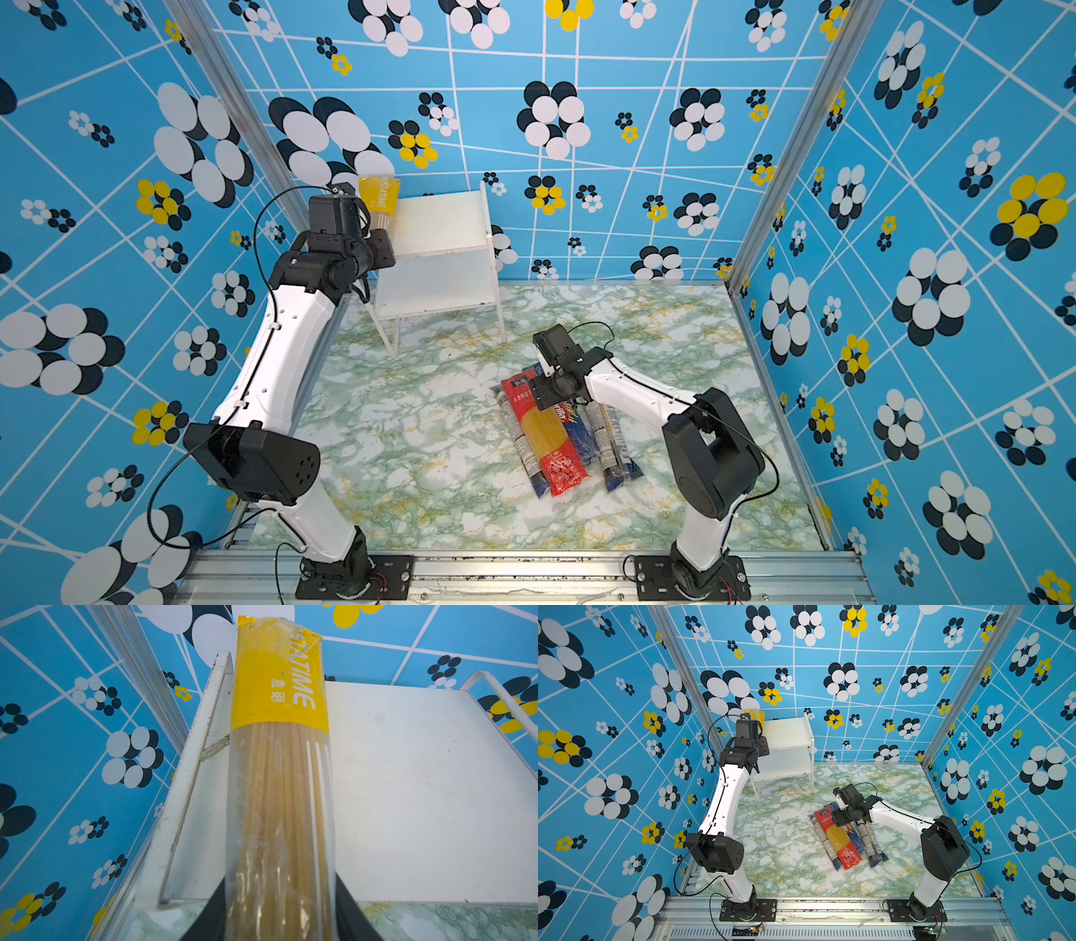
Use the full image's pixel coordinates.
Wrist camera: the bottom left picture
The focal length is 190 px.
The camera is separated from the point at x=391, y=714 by 196 mm.
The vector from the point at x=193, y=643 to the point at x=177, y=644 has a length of 31 mm.
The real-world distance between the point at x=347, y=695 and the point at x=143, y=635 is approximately 350 mm.
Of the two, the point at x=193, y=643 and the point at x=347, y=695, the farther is the point at x=193, y=643.
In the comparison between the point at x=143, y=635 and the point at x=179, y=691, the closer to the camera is the point at x=143, y=635.
